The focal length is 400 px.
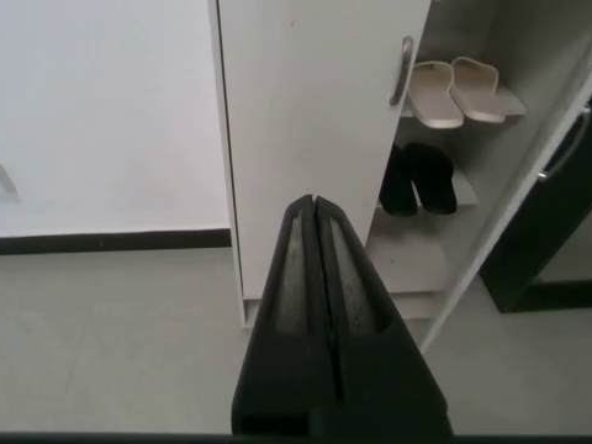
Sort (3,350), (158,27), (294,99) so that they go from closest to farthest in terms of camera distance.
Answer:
(294,99)
(158,27)
(3,350)

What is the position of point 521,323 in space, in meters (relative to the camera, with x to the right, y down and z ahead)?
(0.557, 0.252, 1.022)

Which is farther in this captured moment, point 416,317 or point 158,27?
point 416,317

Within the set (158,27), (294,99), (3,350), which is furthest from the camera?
(3,350)

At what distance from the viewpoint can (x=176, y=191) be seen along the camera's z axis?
0.96 m

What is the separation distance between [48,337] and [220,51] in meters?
0.81

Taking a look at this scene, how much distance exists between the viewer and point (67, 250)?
105.4 centimetres

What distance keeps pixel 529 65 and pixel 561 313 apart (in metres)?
0.69

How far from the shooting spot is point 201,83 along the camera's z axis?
0.77 m

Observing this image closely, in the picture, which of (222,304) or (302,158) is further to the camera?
(222,304)

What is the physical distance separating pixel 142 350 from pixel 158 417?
15.5 cm

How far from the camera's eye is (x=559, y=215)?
2.674ft

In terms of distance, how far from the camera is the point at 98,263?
104.9 centimetres

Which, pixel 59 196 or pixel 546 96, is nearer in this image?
pixel 546 96

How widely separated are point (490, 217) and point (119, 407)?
0.83 m

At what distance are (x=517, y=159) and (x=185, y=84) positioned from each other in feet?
1.98

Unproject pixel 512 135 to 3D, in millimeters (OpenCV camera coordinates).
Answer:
(365, -147, 700)

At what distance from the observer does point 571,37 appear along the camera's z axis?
0.56 meters

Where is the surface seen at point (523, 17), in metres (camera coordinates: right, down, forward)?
(0.365, -0.328, 0.668)

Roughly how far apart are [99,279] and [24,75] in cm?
50.7

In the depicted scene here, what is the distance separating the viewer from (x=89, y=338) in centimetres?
91.8

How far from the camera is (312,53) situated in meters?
0.47

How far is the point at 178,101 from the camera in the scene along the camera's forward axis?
793mm
